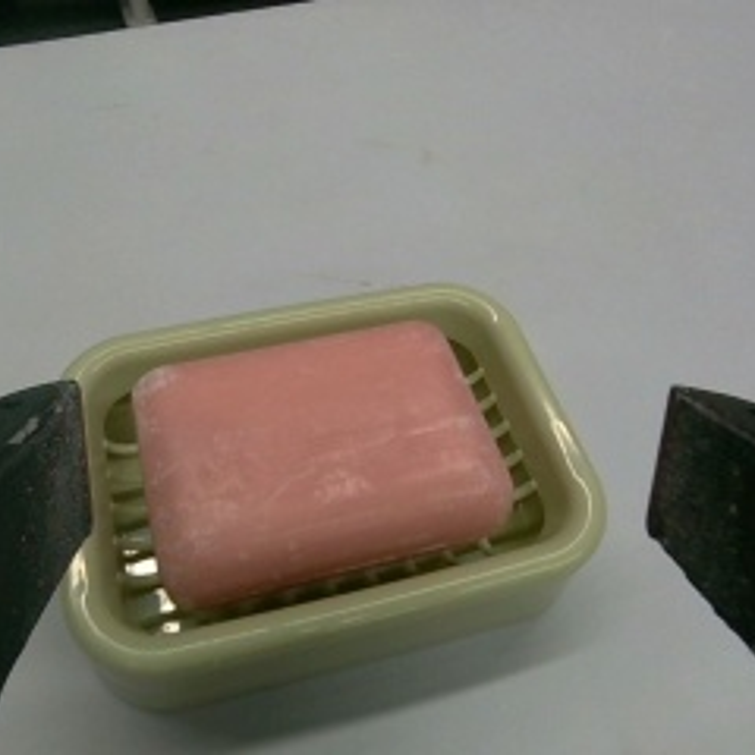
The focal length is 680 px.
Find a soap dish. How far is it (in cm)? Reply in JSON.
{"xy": [177, 659], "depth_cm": 13.3}
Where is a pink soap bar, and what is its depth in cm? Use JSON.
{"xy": [328, 470], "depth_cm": 14.2}
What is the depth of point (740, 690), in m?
0.164
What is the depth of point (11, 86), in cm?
28.2
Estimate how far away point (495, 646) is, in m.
0.167
